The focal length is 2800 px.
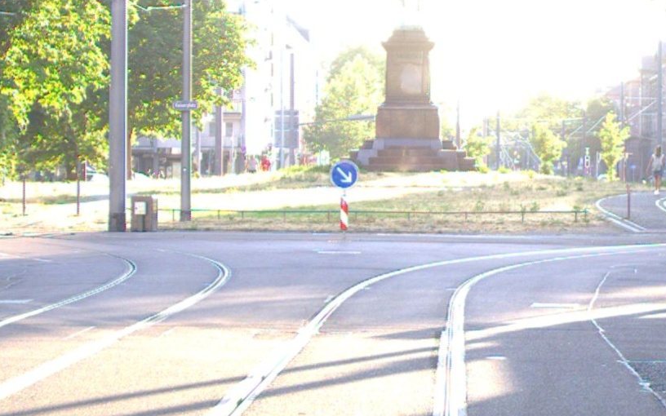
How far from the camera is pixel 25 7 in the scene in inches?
3117

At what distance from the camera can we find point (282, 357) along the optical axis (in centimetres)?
2343

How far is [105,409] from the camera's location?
59.5ft

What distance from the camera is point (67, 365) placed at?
22273mm

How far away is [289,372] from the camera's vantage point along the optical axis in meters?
22.1

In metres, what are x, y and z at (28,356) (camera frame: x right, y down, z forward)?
(-2.50, 1.22, 23.08)

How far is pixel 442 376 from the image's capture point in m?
21.5

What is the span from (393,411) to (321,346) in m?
6.89

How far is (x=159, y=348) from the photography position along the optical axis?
24.4m

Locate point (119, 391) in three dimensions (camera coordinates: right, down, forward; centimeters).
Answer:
(-150, 128, 1971)

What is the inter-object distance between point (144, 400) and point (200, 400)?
382 millimetres

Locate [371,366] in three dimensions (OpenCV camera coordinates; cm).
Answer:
(31, 126, 2233)

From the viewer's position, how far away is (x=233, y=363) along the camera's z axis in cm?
2252

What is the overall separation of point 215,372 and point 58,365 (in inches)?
58.8

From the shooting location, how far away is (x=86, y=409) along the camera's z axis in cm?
1806
